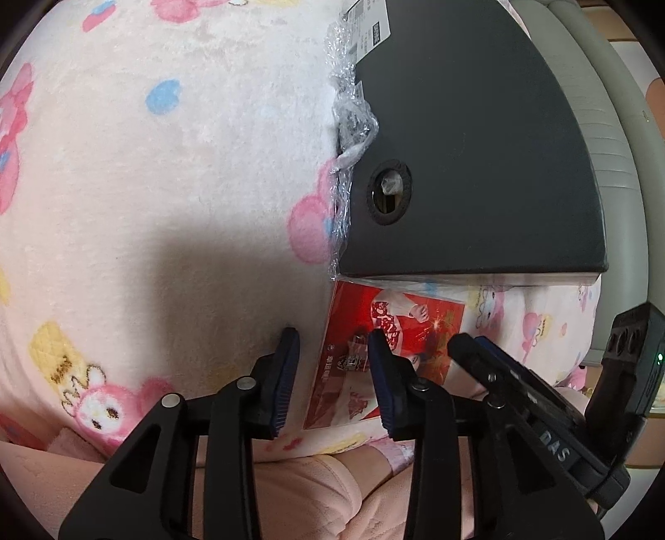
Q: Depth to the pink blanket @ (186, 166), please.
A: 7.1cm.
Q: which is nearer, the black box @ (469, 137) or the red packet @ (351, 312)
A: The black box.
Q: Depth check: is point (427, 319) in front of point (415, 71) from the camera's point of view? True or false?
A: False.
